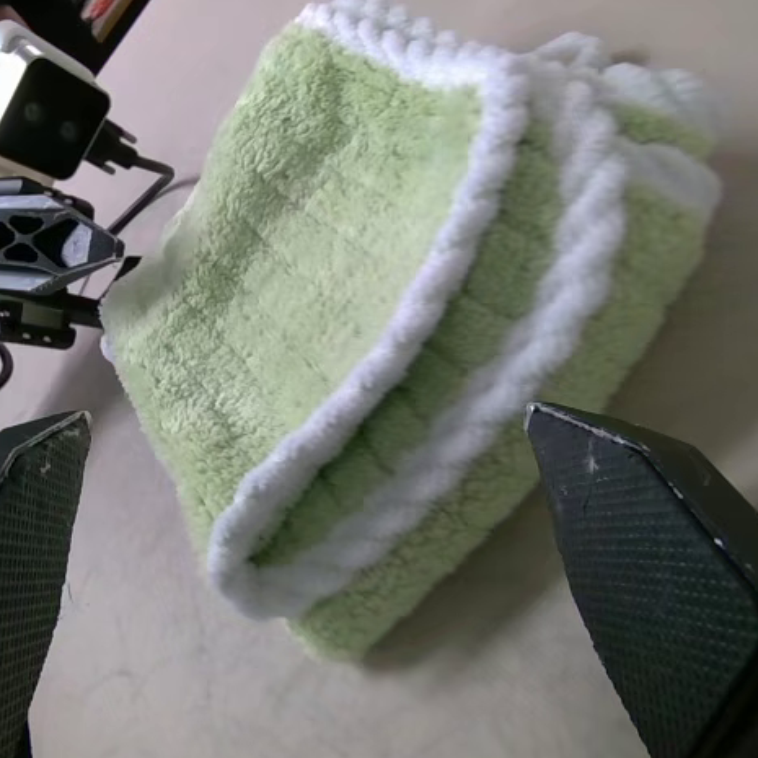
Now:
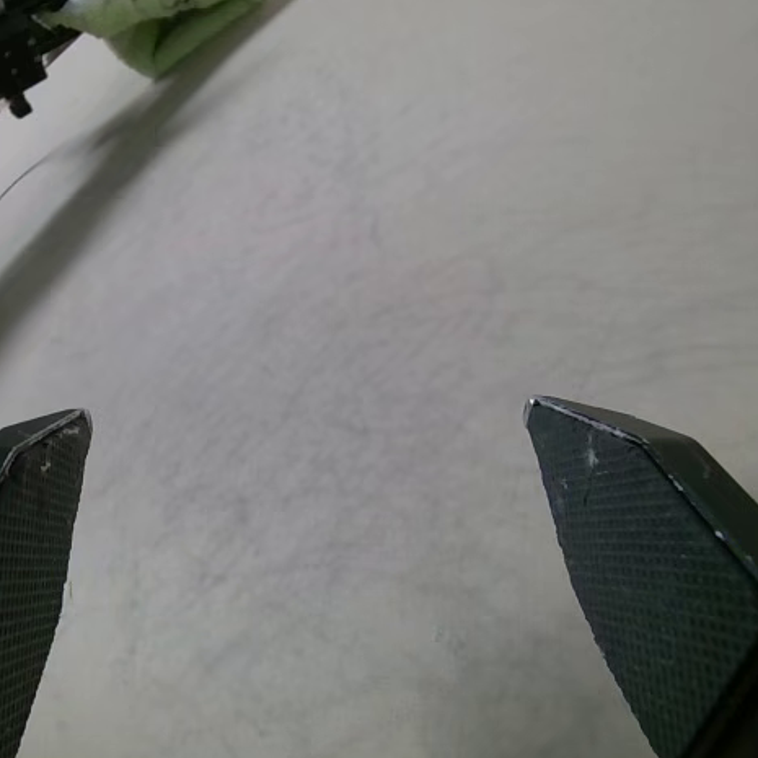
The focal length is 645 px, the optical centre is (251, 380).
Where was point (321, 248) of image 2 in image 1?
hidden
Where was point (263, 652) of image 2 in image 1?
[334, 675]
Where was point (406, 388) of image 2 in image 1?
hidden
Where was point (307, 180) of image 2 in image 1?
hidden
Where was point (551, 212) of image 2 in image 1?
hidden
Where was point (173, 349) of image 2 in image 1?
hidden
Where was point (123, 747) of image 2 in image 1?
out of view
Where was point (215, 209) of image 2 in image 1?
hidden
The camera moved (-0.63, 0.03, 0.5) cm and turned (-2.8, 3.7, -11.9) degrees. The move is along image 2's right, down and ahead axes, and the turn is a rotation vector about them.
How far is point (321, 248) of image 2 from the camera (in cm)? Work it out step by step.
Match in image 1: hidden, so can't triangulate
Depth by eye ≈ 19.7 cm
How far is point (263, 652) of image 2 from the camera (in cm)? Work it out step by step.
Match in image 1: (334, 675)
Lens distortion: small
Corrected for the turn = (334, 675) rotated by (2.8, -3.7, 11.9) degrees = (233, 643)
Shift in x = 233 − 263 = -30 px
Pixels from centre = 233 − 251 = -18 px
Depth = (focal length × move right − pixels from centre × move ahead) ÷ shift = (645 × (-0.63) − (-18) × 0.5) ÷ (-30) = (-406.35 − (-9)) ÷ (-30) = -397.35 ÷ (-30) = 13.2 cm
